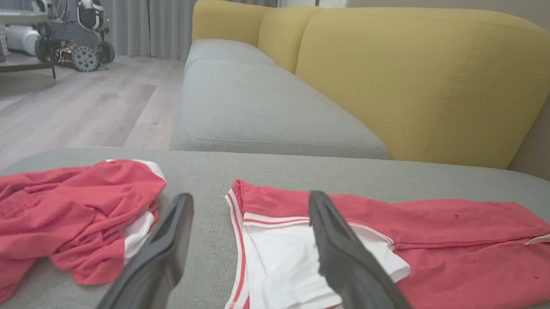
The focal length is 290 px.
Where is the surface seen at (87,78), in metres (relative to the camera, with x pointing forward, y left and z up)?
(2.216, 1.477, 0.607)

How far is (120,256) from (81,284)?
3.8 cm

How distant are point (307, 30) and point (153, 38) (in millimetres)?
2471

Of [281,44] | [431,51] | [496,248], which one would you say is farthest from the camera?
[281,44]

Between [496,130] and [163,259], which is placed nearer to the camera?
[163,259]

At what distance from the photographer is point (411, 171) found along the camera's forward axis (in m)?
0.547

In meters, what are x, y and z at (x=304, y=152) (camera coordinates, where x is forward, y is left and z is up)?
(0.723, -0.071, 0.004)

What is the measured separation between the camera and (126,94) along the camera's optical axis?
1970 mm

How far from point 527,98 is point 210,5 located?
2533mm

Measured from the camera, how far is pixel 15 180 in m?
0.313

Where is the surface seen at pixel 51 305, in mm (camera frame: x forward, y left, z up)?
(206, 177, -120)

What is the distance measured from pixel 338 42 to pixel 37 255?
1.227 metres

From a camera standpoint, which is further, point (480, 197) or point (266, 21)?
point (266, 21)

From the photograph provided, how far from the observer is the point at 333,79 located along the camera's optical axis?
1247 millimetres

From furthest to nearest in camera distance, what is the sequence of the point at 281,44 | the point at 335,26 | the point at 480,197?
the point at 281,44 > the point at 335,26 > the point at 480,197

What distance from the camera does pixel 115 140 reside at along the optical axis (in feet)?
4.300

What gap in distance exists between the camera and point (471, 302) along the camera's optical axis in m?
0.267

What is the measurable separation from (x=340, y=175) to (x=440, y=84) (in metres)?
0.422

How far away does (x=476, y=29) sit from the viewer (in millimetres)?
689

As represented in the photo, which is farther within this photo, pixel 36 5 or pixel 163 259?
pixel 36 5

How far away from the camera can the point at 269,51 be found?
7.389ft

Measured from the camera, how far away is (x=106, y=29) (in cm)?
265.1

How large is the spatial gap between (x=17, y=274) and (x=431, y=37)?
91.2 centimetres
